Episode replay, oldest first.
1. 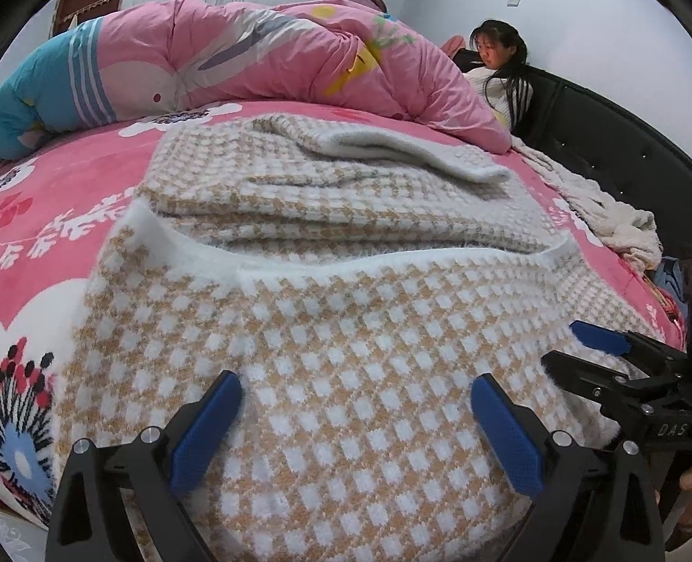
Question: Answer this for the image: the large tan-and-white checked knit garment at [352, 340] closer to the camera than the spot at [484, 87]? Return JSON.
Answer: {"result": true}

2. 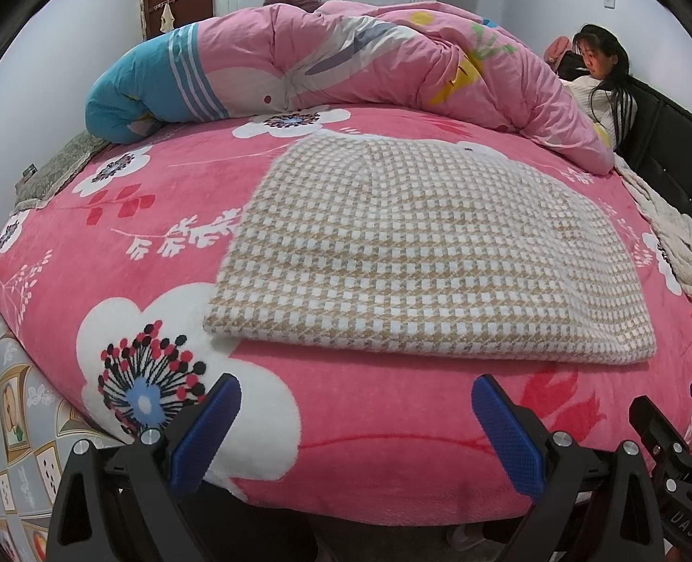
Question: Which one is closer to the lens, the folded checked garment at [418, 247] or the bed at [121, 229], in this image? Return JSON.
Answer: {"result": "folded checked garment"}

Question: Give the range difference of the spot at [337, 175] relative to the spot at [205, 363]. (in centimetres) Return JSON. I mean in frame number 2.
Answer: {"result_cm": 9}

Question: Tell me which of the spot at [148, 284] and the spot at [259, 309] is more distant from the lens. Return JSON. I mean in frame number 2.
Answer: {"result": "spot at [148, 284]"}

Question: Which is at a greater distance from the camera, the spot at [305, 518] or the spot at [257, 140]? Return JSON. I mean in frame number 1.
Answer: {"result": "spot at [257, 140]"}

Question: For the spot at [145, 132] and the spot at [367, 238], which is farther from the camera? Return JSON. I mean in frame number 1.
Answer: {"result": "spot at [145, 132]"}

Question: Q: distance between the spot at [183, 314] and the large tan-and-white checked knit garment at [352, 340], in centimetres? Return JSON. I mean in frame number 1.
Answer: {"result_cm": 7}

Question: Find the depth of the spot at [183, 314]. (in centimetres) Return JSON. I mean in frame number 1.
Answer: {"result_cm": 11}

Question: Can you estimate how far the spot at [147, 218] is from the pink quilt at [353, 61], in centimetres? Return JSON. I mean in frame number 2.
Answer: {"result_cm": 54}

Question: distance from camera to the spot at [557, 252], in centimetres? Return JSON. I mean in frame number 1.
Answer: {"result_cm": 22}

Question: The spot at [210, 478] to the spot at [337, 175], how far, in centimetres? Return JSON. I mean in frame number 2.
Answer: {"result_cm": 31}

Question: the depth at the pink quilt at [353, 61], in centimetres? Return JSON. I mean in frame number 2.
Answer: {"result_cm": 51}

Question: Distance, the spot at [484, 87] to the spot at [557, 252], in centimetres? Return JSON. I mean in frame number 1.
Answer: {"result_cm": 97}

